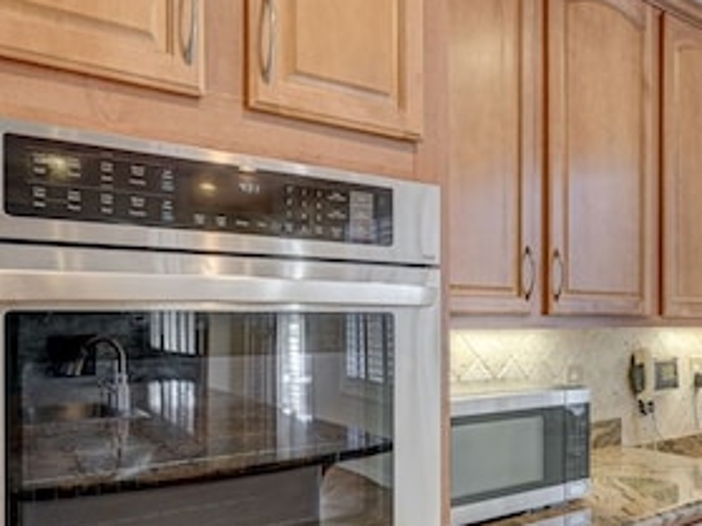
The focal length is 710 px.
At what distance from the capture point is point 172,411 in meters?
1.00

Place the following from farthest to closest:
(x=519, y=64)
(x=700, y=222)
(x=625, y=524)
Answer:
(x=700, y=222), (x=519, y=64), (x=625, y=524)

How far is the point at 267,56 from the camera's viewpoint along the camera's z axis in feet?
3.73

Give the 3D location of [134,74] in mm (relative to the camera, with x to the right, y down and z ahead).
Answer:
(-277, -246, 1035)

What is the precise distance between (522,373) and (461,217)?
81 centimetres

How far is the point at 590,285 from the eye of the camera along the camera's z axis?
196cm

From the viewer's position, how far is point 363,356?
3.80 ft

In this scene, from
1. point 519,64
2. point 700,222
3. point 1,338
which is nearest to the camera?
point 1,338

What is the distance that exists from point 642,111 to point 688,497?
1.15 meters

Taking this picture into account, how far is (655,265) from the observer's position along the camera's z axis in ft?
6.95

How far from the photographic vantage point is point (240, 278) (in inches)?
40.7

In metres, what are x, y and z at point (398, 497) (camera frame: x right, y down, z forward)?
(0.09, 0.40, 1.18)

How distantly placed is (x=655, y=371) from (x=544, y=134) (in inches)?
48.8

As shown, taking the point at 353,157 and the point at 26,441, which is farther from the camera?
the point at 353,157

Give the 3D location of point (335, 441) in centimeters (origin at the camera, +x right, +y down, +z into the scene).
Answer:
(-2, 29, 113)

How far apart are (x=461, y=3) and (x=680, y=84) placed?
92 centimetres

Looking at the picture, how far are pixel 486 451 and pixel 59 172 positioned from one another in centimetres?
106

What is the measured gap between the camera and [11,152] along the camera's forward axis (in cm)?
94

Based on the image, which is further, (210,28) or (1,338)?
(210,28)

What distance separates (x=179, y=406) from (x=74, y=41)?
49cm

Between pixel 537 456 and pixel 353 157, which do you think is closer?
pixel 353 157

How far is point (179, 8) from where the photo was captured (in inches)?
42.2

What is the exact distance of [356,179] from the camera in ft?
3.87
